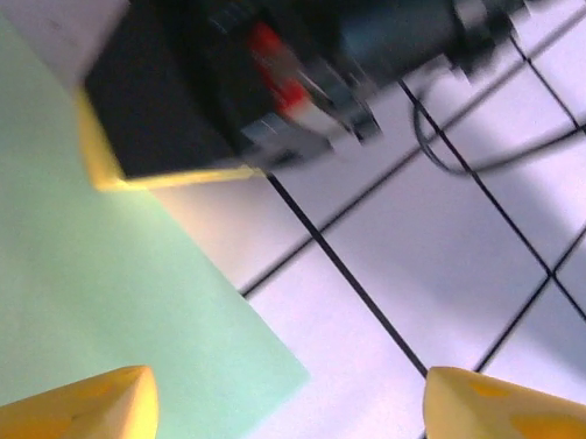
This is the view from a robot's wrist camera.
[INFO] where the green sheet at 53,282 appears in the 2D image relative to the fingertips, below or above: Above.
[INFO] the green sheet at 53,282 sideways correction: Left 8.7cm.
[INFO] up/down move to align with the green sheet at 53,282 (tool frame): Down 2.4cm.
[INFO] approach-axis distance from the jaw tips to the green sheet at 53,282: 7.4cm.
